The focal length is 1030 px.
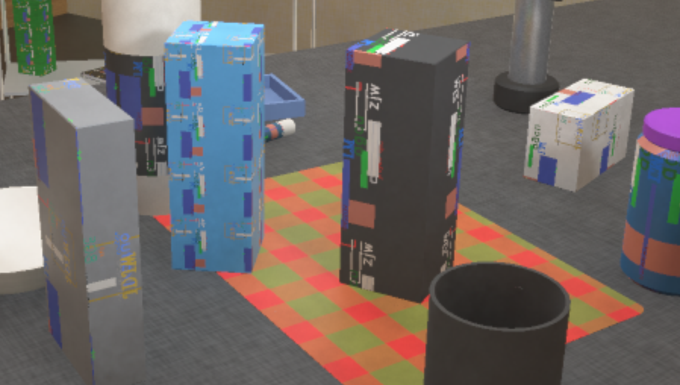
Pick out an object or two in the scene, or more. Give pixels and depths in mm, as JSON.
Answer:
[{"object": "mug", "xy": [494, 369], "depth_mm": 624}, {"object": "bottle", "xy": [144, 18], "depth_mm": 898}, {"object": "box", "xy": [577, 134], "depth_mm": 1026}]

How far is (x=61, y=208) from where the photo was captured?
693 mm

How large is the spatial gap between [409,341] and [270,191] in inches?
11.80

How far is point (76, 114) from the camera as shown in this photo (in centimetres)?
65.4

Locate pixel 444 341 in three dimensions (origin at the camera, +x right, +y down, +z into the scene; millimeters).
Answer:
(64, 92, 637)

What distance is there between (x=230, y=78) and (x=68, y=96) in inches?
6.07

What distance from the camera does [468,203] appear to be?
1.018m

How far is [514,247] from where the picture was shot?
931 mm

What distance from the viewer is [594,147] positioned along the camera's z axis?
106.0 cm

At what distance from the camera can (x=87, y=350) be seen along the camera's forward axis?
0.704 metres

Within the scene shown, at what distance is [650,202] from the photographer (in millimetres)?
833

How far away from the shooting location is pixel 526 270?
68.5 centimetres

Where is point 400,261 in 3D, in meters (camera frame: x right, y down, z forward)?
(0.049, 0.055, 0.828)
